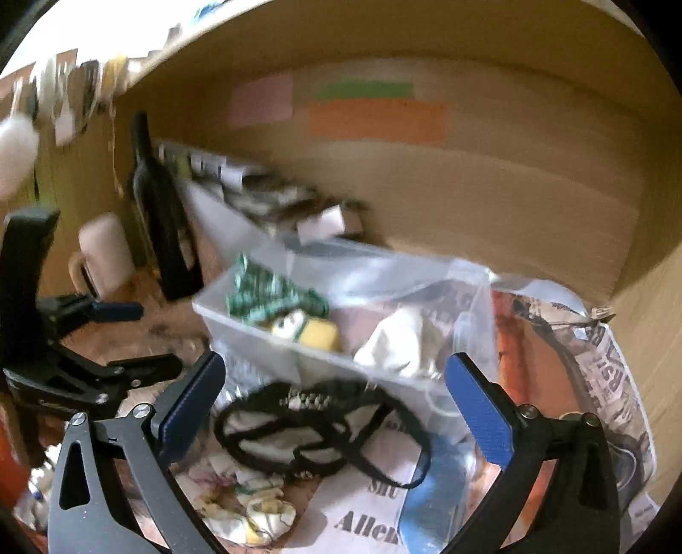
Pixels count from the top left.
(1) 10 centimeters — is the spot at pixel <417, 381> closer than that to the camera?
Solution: No
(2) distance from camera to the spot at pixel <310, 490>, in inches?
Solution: Roughly 5.6 inches from the viewpoint.
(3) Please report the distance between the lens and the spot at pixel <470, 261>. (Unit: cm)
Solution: It's about 34.2 centimeters away.
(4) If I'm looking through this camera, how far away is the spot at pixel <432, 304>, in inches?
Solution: Roughly 12.5 inches.
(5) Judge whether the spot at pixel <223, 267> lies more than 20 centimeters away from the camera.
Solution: Yes
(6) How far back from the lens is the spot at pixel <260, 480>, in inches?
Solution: Depth: 5.4 inches.
